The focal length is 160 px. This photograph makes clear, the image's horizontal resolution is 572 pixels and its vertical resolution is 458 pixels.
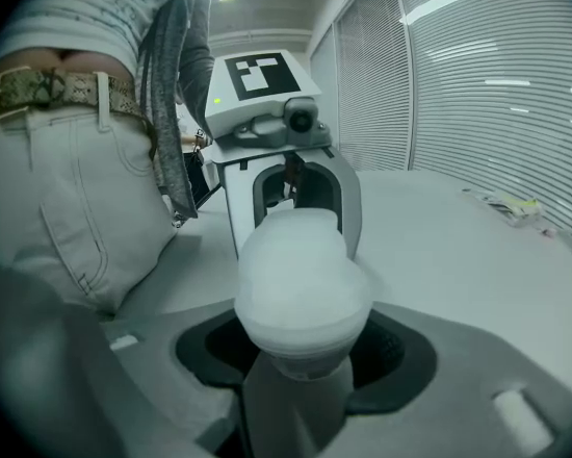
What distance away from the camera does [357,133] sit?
4.229 ft

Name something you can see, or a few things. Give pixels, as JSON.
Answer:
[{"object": "rounded lid", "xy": [303, 287]}]

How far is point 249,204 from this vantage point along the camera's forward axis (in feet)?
0.363

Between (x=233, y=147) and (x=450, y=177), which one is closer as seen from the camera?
(x=233, y=147)

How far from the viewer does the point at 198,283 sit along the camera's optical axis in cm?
16.5

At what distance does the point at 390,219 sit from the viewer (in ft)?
0.751

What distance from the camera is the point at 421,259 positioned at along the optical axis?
0.140 metres

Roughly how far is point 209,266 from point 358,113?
1.700 meters

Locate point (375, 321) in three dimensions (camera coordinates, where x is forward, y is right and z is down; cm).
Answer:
(6.4, 4.3, 4.7)

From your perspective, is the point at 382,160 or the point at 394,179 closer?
the point at 394,179

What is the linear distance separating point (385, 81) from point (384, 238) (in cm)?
132.8

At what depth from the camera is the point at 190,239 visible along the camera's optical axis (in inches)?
9.83

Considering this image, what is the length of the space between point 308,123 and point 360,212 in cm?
8.1

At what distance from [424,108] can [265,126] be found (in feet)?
3.474

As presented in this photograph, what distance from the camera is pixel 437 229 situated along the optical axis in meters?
0.180

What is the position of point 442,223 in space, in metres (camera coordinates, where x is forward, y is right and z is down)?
(0.190, 0.263, -0.006)

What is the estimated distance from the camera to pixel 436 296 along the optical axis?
0.325 ft

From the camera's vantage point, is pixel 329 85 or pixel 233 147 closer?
pixel 233 147
